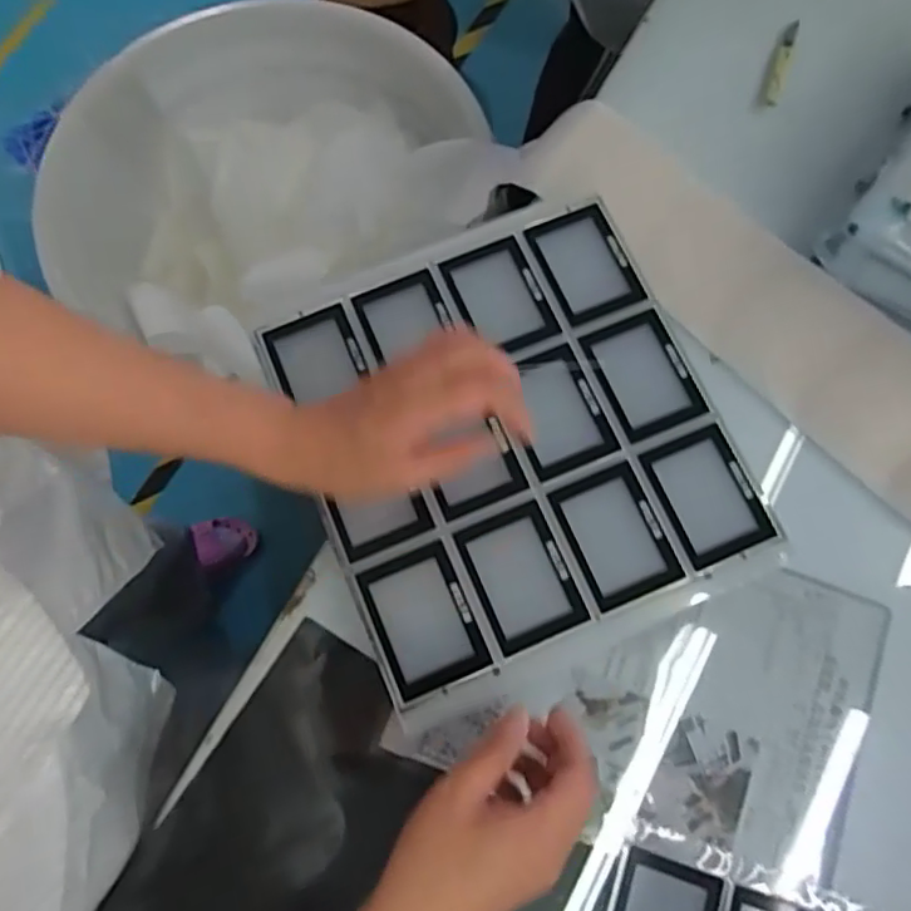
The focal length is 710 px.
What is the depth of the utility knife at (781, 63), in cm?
59.8
